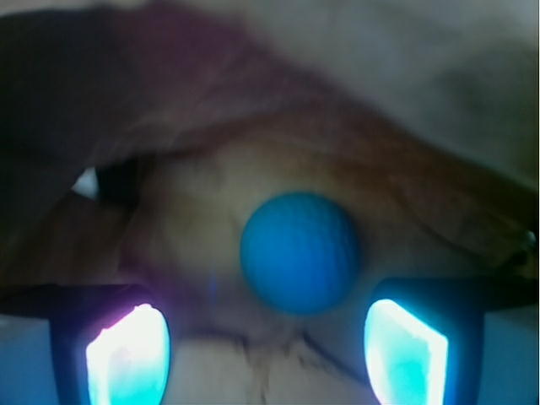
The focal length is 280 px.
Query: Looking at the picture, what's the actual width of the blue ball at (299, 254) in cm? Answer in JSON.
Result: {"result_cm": 4.0}
